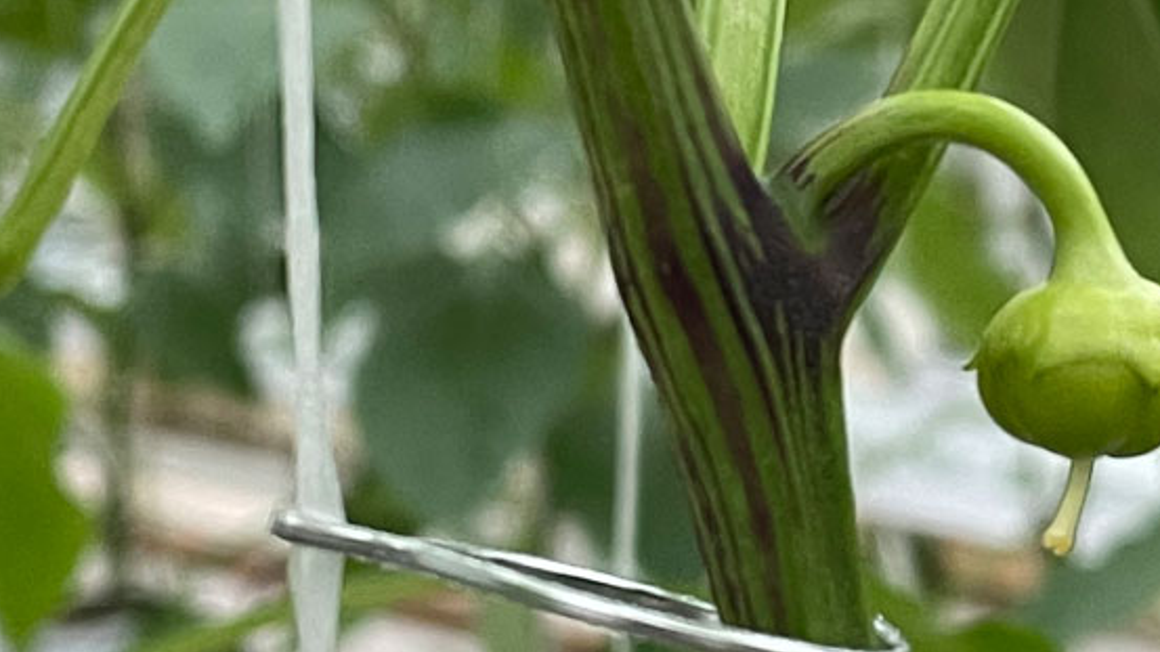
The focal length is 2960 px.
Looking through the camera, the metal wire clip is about 20.9 cm away.
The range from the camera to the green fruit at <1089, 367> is 18.6 cm.
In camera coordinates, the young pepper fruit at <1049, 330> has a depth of 18.7 cm.
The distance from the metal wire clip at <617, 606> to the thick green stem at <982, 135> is 4.5 cm.
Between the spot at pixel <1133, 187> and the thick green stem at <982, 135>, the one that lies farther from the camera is the spot at pixel <1133, 187>.
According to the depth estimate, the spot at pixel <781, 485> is 20.3 cm from the camera.
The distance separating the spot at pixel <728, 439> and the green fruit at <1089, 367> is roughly 3.0 cm.
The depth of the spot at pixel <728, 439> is 20.3 cm.
